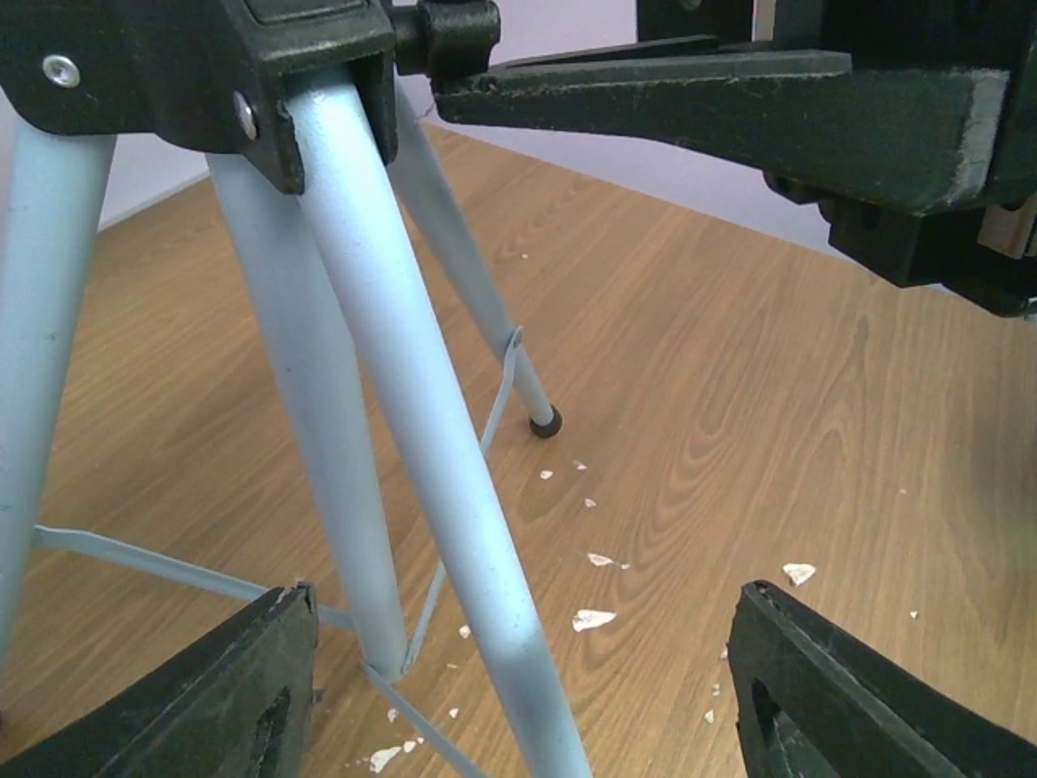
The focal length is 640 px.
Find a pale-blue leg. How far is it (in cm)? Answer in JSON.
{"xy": [350, 211], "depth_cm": 8.8}
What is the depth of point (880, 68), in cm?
8.4
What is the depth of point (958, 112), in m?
0.08
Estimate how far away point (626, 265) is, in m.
0.53
